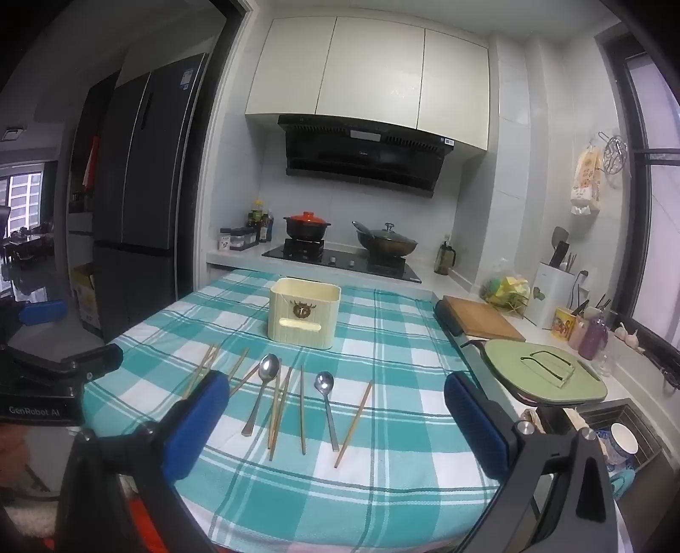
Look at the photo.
Query: Identify the one closer to the camera: the holder @ (x=304, y=315) or the chopsticks @ (x=301, y=409).
1: the chopsticks 2: the holder
Result: 1
Query: Identify the one closer to the camera: the surface at (x=364, y=147) or the surface at (x=510, y=342).
1: the surface at (x=364, y=147) 2: the surface at (x=510, y=342)
Result: 2
Query: Identify the one closer to the camera: the surface at (x=482, y=426) or the surface at (x=478, y=369).
1: the surface at (x=478, y=369) 2: the surface at (x=482, y=426)
Result: 2
Query: Identify the one closer to the camera: the surface at (x=502, y=368) or the surface at (x=301, y=265).
1: the surface at (x=301, y=265) 2: the surface at (x=502, y=368)
Result: 2
Query: Along the viewing direction, how far away is the surface at (x=114, y=234)?
1: 108.0 centimeters 2: 166.0 centimeters
Result: 1
